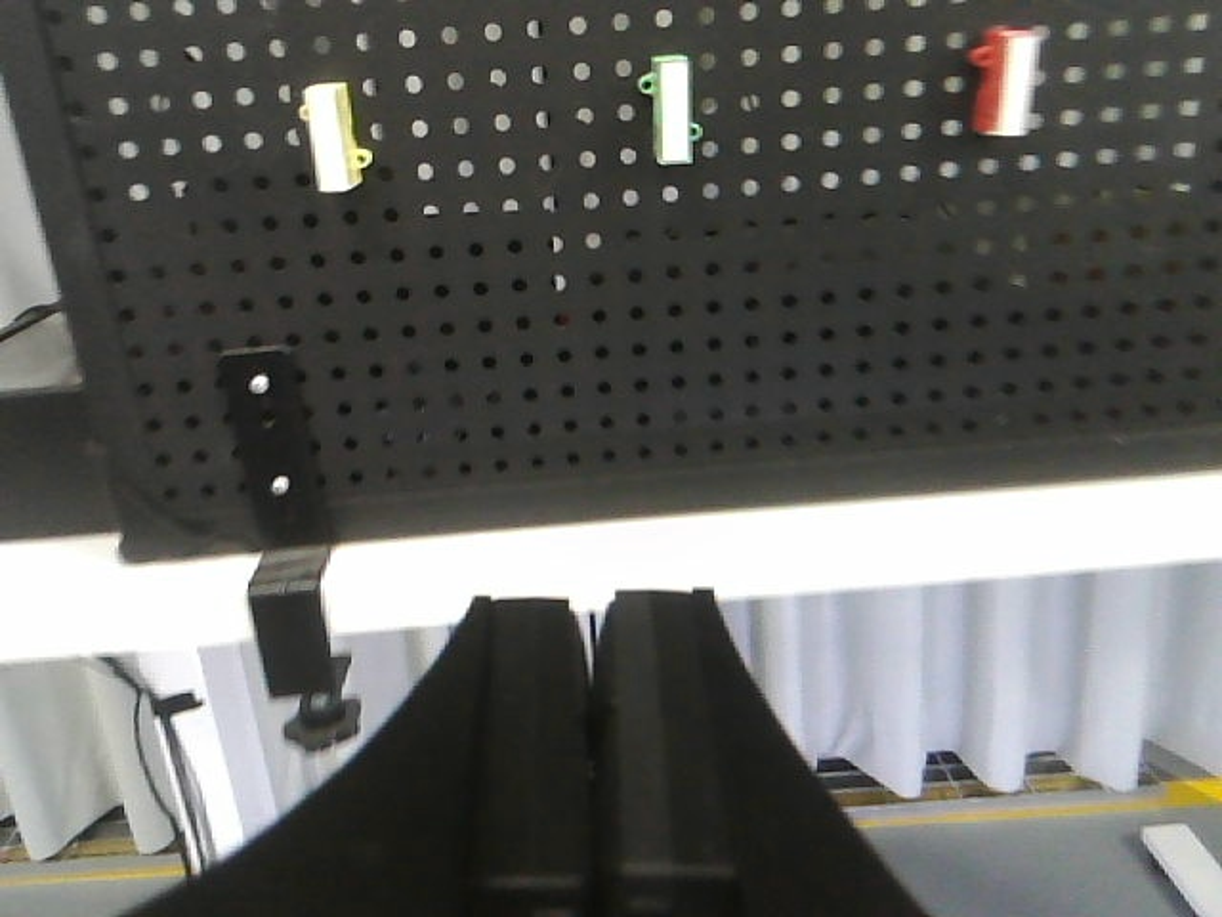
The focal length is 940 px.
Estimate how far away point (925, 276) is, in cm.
40.0
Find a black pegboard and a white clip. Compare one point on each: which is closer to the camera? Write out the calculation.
Black pegboard: at (541, 323), depth ≈ 39.7 cm
White clip: at (340, 161), depth ≈ 35.5 cm
Compare the depths: 35.5 < 39.7
Closer: white clip
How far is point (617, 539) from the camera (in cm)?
42.4
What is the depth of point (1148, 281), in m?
0.41
